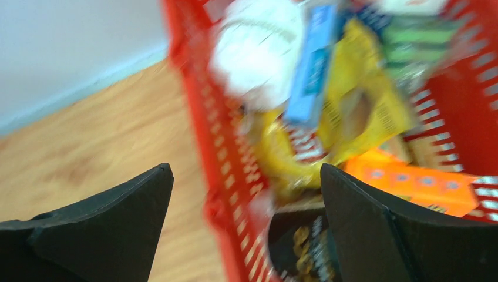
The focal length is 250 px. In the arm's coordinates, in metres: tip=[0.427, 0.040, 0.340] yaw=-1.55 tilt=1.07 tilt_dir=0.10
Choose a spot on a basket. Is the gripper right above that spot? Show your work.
Basket: pixel (464, 148)
Spot straight below the gripper: (267, 180)
Error right in the image ≈ 0.242 m
Error up in the image ≈ 0.035 m
Image right, in the arm's axes = (cos(yaw), sin(yaw)) = (cos(-1.55), sin(-1.55)) = (0.021, -1.000)
Image up, in the arm's axes = (-sin(yaw), cos(yaw)) = (1.000, 0.021)
Move = error right × image right + error up × image up = 0.242 × (0.021, -1.000) + 0.035 × (1.000, 0.021) = (0.040, -0.241) m
Target = tip + move = (0.427, 0.040) + (0.040, -0.241) = (0.467, -0.201) m
Length of the move = √(0.040² + (-0.241)²) = 0.244 m
Lined up (within 0.02 m)? 0.244 ≥ 0.02, so no
